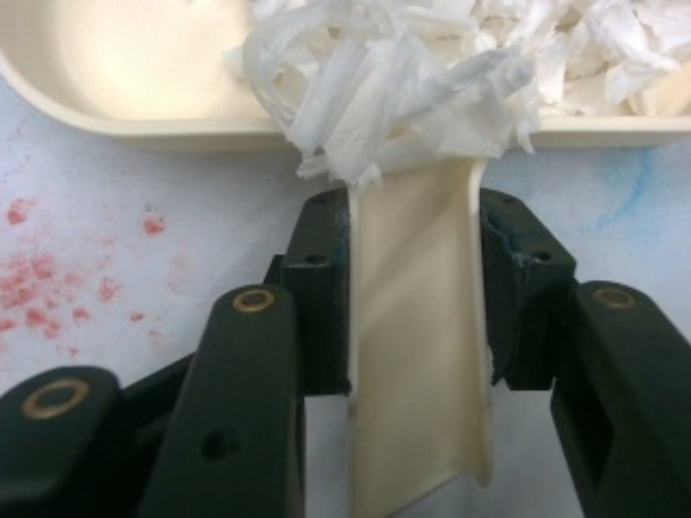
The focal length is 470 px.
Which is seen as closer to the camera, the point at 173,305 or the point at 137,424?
the point at 137,424

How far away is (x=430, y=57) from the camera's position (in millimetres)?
76

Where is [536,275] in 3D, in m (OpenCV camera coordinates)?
(0.029, 0.003, 0.070)

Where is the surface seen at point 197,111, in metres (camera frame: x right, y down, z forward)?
(-0.033, -0.033, 0.107)

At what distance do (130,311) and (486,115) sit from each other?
8.9 centimetres

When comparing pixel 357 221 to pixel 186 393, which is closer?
pixel 186 393

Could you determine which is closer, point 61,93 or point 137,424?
point 137,424

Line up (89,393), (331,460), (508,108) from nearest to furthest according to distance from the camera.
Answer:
(89,393) → (508,108) → (331,460)

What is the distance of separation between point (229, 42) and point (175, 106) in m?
0.02

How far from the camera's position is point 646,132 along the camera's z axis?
84 mm

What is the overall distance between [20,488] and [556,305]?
0.07 meters

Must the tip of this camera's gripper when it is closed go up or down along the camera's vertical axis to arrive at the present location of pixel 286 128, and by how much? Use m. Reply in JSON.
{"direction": "up", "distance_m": 0.018}

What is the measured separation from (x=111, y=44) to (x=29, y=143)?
1.27 inches

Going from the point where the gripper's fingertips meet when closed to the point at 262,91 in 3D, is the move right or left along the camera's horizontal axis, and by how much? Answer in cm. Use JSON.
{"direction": "left", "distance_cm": 2.8}

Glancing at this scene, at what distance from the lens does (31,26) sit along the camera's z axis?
0.10m

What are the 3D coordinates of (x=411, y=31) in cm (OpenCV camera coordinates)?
(1.1, -3.9, 7.9)

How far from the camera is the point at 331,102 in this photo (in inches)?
3.02

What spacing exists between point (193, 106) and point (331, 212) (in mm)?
44

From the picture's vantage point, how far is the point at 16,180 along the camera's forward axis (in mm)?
118

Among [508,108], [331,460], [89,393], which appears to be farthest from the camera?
[331,460]

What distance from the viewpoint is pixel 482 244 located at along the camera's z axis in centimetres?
8.5

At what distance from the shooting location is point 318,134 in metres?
0.08

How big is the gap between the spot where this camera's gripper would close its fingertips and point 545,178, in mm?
36

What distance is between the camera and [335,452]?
0.342 feet

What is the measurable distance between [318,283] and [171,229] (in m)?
0.06

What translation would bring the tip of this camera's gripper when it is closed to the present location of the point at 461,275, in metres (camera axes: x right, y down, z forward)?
(0.009, 0.008, -0.015)

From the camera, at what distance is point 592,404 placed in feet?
0.21
